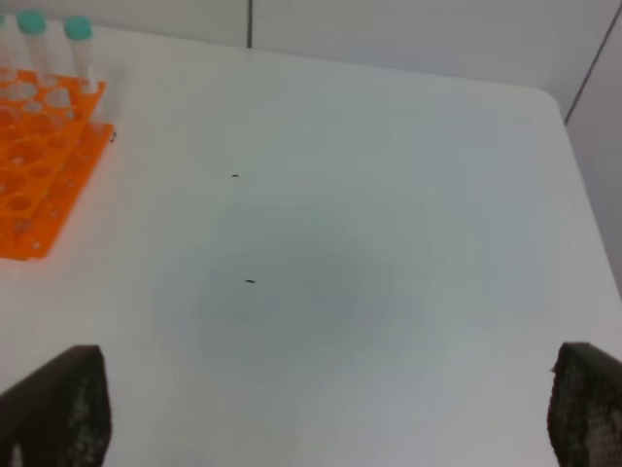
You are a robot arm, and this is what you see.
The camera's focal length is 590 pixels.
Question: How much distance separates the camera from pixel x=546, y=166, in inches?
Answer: 24.6 in

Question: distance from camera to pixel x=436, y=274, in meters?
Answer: 0.508 m

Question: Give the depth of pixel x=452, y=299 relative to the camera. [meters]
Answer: 0.492 m

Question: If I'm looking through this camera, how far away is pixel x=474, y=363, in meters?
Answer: 0.452 m

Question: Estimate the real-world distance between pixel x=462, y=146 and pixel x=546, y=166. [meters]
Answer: 0.089 m

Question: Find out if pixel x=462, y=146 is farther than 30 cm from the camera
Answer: yes

